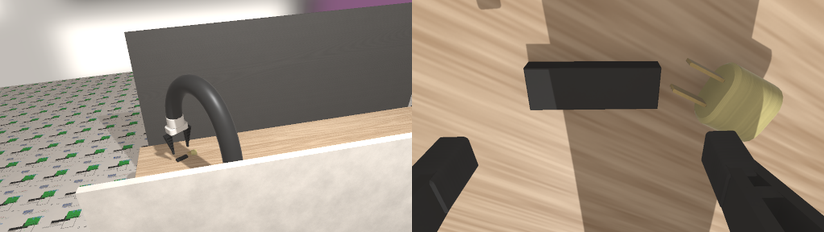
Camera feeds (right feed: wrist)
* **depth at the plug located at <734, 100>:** 11 centimetres.
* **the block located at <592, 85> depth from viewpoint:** 11 centimetres.
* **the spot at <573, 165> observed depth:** 15 centimetres.
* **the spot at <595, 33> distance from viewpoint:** 11 centimetres.
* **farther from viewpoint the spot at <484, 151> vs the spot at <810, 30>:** The spot at <484, 151>.
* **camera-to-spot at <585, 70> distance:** 11 centimetres.
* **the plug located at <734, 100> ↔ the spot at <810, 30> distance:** 5 centimetres.
